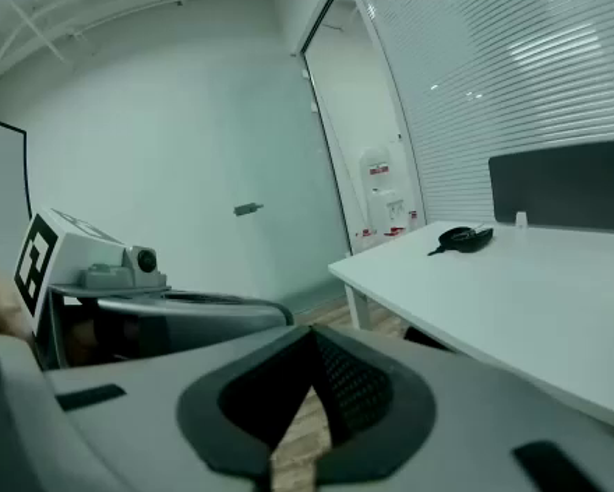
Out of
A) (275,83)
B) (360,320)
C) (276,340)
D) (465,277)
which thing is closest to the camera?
(276,340)

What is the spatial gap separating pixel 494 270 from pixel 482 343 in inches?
9.24

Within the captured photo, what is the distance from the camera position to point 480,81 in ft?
1.51

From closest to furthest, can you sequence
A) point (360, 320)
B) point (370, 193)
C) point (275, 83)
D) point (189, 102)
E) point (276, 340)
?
point (276, 340) < point (360, 320) < point (189, 102) < point (275, 83) < point (370, 193)

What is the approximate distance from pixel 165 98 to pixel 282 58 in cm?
103.1

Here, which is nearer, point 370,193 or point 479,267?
point 479,267

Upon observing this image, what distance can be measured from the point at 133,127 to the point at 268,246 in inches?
54.99

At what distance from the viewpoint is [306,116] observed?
153.3cm

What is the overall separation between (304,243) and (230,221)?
1.943 ft

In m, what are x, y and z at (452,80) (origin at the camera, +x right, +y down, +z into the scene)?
(0.550, -0.609, 0.548)

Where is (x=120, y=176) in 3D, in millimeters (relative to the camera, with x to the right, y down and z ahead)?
(-1377, -473, 1205)

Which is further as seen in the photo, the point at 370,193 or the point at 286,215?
the point at 370,193

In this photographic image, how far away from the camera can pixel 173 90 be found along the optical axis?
3.959 ft

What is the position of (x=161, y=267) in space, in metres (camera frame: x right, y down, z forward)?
(-1.072, 0.177, 1.387)

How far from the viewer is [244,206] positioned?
150.1cm

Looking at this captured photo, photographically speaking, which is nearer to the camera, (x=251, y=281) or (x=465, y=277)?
(x=465, y=277)

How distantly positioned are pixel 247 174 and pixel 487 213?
1.46 meters

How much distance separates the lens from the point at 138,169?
1.24 m

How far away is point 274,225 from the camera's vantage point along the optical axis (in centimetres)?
158.2

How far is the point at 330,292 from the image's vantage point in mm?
1778

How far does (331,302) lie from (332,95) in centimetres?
195.4

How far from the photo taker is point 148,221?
1.32 metres

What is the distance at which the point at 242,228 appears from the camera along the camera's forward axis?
151.7cm
